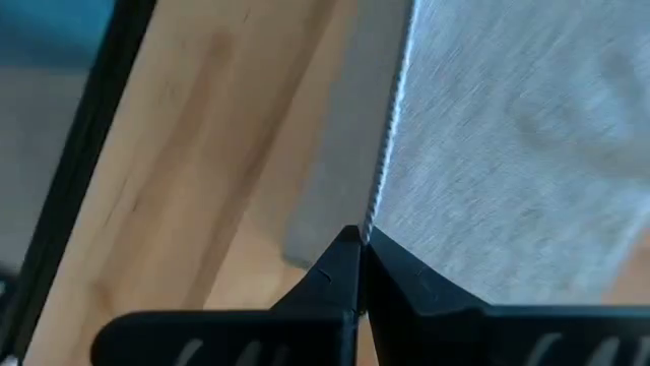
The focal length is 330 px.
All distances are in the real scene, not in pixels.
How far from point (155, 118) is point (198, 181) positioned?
4.5 cm

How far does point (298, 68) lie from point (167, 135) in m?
0.09

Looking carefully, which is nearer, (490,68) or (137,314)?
(137,314)

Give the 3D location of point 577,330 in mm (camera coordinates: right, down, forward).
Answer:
(27, 16, 35)

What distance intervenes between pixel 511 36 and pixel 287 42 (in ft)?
0.40

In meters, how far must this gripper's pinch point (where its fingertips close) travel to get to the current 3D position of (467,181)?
0.10

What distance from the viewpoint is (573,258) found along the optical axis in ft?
0.64

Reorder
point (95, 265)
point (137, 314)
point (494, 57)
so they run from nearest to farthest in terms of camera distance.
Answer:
1. point (137, 314)
2. point (494, 57)
3. point (95, 265)

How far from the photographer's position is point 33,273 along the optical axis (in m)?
0.21

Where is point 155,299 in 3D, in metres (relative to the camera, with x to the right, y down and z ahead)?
(-0.113, 0.075, 0.212)

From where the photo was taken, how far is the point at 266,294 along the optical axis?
21.0cm

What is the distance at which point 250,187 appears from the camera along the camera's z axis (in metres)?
0.20

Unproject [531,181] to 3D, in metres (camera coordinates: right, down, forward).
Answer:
(0.115, -0.001, 0.187)

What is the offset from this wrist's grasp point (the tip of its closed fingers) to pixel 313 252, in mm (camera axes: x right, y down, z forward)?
(-21, 24, 97)

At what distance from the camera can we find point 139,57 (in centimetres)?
19.2

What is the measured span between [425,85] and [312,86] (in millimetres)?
63

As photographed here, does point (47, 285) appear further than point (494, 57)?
Yes

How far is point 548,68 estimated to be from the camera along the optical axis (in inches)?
6.98

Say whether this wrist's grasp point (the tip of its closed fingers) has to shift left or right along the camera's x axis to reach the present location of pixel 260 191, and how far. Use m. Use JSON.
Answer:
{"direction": "left", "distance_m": 0.053}

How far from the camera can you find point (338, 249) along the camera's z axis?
8.6 cm

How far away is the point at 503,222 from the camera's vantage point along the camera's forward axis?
19.3 cm

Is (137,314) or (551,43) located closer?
(137,314)

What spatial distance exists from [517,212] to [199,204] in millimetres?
190

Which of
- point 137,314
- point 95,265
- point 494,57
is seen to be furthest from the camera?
point 95,265

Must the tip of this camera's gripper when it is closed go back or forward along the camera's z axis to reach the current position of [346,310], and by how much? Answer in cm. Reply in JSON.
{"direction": "back", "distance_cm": 5.2}

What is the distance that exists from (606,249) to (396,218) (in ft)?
0.41

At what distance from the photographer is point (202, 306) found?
0.21 meters
